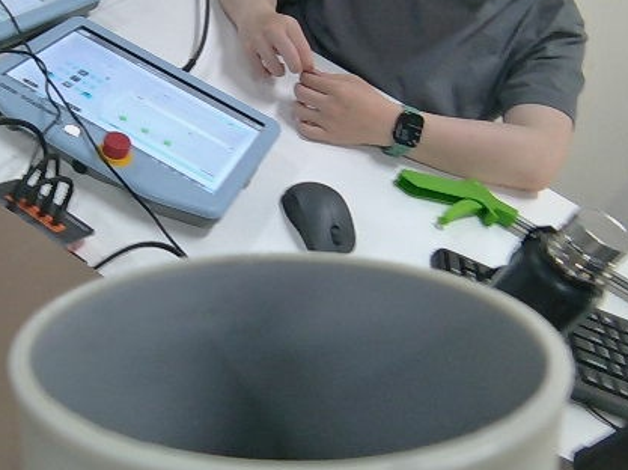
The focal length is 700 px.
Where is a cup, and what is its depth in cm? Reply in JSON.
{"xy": [300, 402], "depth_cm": 14.6}
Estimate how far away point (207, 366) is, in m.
0.14
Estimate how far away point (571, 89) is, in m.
1.01
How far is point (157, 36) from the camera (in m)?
0.96
